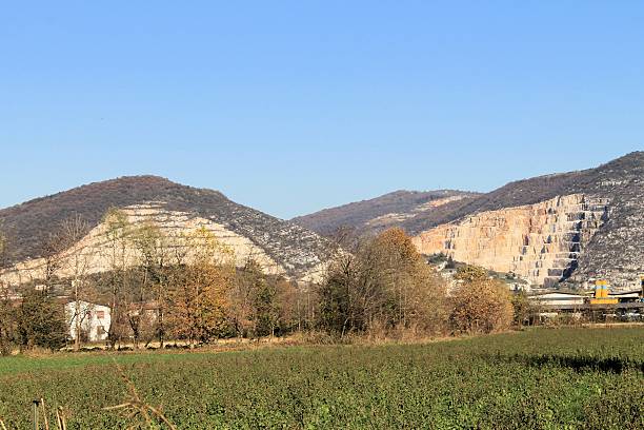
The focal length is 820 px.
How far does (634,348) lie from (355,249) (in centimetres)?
3050

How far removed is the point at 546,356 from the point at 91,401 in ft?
88.7

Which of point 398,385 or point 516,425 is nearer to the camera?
point 516,425

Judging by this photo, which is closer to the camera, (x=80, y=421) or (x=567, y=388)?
(x=80, y=421)

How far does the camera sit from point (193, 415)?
21.3 m

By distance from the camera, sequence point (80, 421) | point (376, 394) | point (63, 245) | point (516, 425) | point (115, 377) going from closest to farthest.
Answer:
point (516, 425) → point (80, 421) → point (376, 394) → point (115, 377) → point (63, 245)

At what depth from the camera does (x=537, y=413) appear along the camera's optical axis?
16.7 metres

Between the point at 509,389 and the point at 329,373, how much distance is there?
8750 millimetres

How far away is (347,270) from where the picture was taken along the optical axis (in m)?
73.6

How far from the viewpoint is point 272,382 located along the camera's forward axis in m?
31.6

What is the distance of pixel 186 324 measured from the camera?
70625 mm

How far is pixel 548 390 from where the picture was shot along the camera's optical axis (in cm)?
2541

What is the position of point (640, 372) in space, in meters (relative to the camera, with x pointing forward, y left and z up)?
(30.48, -11.87, -5.87)

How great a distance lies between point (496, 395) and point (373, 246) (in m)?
52.1

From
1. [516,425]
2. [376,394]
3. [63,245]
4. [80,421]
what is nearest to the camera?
[516,425]

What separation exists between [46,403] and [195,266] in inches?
1894

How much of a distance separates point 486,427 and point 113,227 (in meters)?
63.7

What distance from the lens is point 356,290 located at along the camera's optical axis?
74062mm

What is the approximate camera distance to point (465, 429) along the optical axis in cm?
1816

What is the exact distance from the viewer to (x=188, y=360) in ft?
154

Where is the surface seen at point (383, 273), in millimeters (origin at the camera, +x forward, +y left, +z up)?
(75875, -5715, -5422)

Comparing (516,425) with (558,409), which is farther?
(558,409)

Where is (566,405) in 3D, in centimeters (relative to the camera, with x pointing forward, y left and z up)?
(2220, -665, -516)
